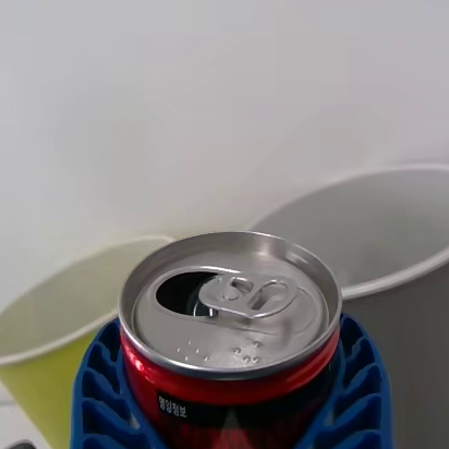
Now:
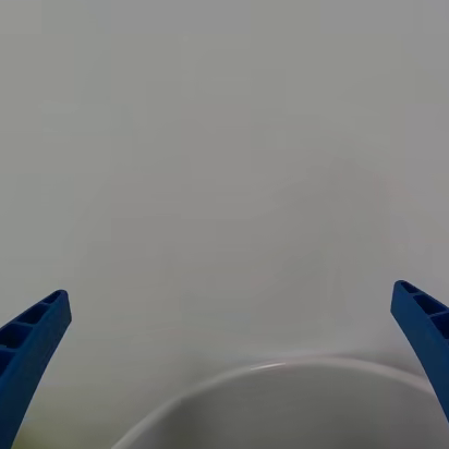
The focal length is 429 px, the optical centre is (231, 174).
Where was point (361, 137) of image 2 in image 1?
[355, 29]
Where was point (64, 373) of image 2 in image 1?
[212, 199]
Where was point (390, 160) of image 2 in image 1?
[372, 38]
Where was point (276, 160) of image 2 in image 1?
[314, 49]
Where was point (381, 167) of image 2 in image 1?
[368, 42]
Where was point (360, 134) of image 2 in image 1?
[354, 27]
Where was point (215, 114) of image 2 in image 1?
[281, 31]
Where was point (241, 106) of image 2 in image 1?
[294, 24]
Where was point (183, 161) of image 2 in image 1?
[268, 59]
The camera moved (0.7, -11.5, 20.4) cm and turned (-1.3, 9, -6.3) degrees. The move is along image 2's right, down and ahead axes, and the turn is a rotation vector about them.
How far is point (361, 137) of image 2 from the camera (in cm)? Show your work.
In image 1: (355, 29)
Lens distortion: small
Corrected for the turn = (355, 29) rotated by (1.3, -9, 6.3) degrees = (300, 34)
Disparity in y = 34 − 137 = -103 px
Pixels from centre = 34 − 174 = -140 px
Depth = (focal length × move down − pixels from centre × move ahead) / disparity = (429 × (-11.5) − (-140) × 20.4) / (-103) = (-4933.5 − (-2856)) / (-103) = -2077.5 / (-103) = 20.2 cm
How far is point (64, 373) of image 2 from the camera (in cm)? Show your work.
In image 1: (212, 199)
Lens distortion: small
Corrected for the turn = (212, 199) rotated by (1.3, -9, 6.3) degrees = (141, 184)
Disparity in y = 184 − 373 = -189 px
Pixels from centre = 184 − 174 = 10 px
Depth = (focal length × move down − pixels from centre × move ahead) / disparity = (429 × (-11.5) − 10 × 20.4) / (-189) = (-4933.5 − 204) / (-189) = -5137.5 / (-189) = 27.2 cm
